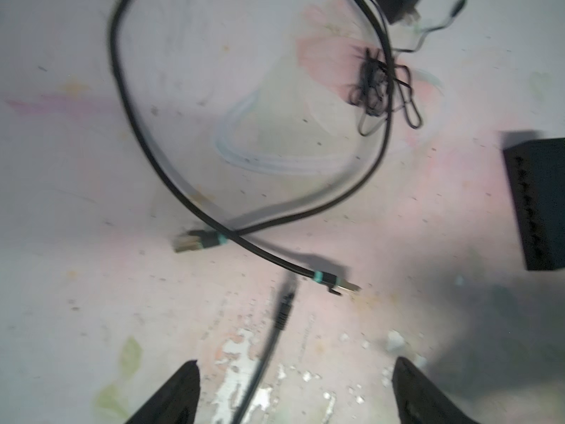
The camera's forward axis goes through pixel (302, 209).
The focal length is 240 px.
<question>how far is the teal-booted Ethernet plug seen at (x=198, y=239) from the camera along each axis (x forward, y left, z up)? give three numbers in cm.</question>
<answer>(20.4, 8.2, -0.6)</answer>
